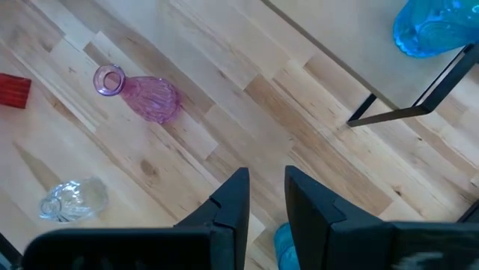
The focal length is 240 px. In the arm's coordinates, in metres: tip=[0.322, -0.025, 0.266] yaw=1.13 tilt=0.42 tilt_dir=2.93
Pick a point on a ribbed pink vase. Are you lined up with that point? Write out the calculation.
Ribbed pink vase: at (150, 94)
Going straight down, the gripper lands at: (269, 155)
Gap right in the image ≈ -0.154 m
Gap up in the image ≈ 0.081 m
Image right, in the arm's axes = (cos(yaw), sin(yaw)) = (cos(1.13), sin(1.13)) = (0.427, 0.904)
Image up, in the arm's axes = (-sin(yaw), cos(yaw)) = (-0.904, 0.427)
Move = gap right * image right + gap up * image up = -0.154 * (0.427, 0.904) + 0.081 * (-0.904, 0.427) = (-0.139, -0.105) m
Goal = tip + move = (0.322, -0.025) + (-0.139, -0.105) = (0.183, -0.130) m
Distance to move = sqrt((-0.139)^2 + (-0.105)^2) = 0.174 m
Lined up (within 0.02 m)? 0.174 >= 0.02, so no
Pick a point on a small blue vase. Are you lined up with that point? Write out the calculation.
Small blue vase: at (436, 23)
Going straight down, the gripper lands at: (269, 155)
Gap right in the image ≈ 0.125 m
Gap up in the image ≈ 0.105 m
Image right, in the arm's axes = (cos(yaw), sin(yaw)) = (cos(1.13), sin(1.13)) = (0.427, 0.904)
Image up, in the arm's axes = (-sin(yaw), cos(yaw)) = (-0.904, 0.427)
Move = gap right * image right + gap up * image up = 0.125 * (0.427, 0.904) + 0.105 * (-0.904, 0.427) = (-0.042, 0.158) m
Goal = tip + move = (0.322, -0.025) + (-0.042, 0.158) = (0.280, 0.133) m
Distance to move = sqrt((-0.042)^2 + 0.158^2) = 0.163 m
Lined up (within 0.02 m)? 0.163 >= 0.02, so no
